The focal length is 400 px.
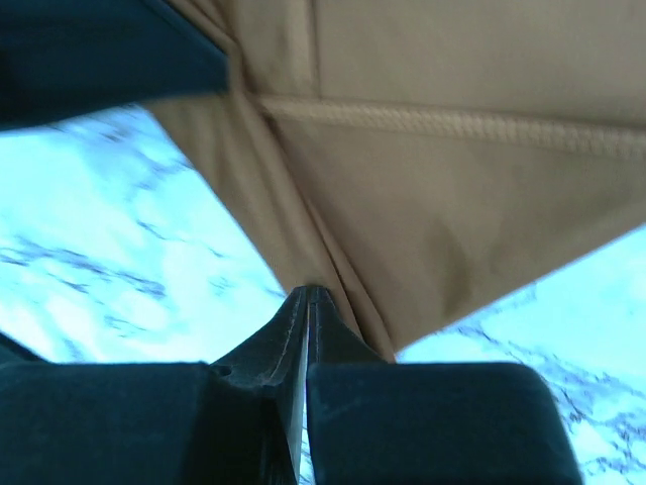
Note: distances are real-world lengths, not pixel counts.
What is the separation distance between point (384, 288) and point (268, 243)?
0.187ft

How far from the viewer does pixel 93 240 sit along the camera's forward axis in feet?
0.72

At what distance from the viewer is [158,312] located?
0.750 feet

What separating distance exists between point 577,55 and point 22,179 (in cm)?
26.3

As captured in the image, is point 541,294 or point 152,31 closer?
point 152,31

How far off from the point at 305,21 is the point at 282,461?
0.472ft

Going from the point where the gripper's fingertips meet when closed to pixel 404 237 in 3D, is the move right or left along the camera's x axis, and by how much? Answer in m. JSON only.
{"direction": "right", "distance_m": 0.040}

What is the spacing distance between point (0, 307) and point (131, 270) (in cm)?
12.2

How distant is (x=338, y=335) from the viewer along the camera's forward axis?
3.79 inches

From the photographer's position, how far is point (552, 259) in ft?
0.52

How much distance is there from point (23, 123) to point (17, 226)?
14.9 cm

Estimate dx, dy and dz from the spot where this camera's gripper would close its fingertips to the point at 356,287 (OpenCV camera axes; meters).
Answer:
(0.020, 0.000, 0.032)

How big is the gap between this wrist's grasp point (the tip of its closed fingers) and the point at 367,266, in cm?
4.1

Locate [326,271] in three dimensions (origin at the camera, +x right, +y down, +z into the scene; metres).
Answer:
(0.000, 0.012, 0.178)

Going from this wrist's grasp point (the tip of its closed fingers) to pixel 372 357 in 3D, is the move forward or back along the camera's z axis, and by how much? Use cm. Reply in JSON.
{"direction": "back", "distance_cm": 6.4}

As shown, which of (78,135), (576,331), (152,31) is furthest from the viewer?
(78,135)

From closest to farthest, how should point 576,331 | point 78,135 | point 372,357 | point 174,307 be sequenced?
point 372,357, point 576,331, point 78,135, point 174,307

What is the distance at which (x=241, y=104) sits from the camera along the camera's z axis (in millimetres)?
163

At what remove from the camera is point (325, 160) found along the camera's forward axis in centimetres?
16.7

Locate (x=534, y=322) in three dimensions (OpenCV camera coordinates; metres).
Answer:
(0.093, 0.035, 0.174)

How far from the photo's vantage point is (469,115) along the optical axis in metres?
0.15

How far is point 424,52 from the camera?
14.2 centimetres

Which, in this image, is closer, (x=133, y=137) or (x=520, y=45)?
(x=520, y=45)

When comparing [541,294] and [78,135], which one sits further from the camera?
[78,135]

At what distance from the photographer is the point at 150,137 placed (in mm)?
183

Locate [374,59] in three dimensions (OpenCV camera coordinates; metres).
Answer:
(0.018, -0.069, 0.147)
